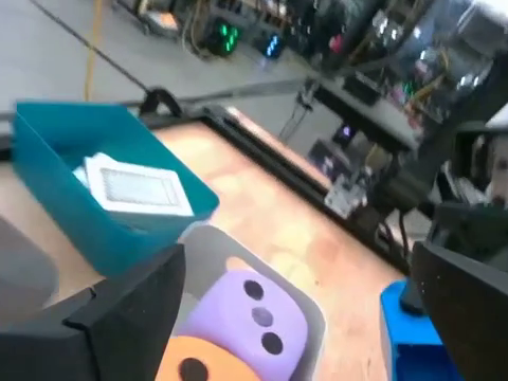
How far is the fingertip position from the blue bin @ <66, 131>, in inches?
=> 14.0 inches
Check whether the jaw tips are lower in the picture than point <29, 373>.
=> nope
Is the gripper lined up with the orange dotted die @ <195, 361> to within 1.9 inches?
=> nope
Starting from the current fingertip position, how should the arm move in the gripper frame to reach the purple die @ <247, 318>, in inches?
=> left 0.9 inches, down 4.2 inches, forward 3.8 inches
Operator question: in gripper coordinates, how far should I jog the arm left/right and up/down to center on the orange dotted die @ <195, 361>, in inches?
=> left 1.9 inches, down 3.8 inches
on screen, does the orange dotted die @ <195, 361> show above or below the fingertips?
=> below
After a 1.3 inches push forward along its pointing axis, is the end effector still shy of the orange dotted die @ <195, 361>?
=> yep
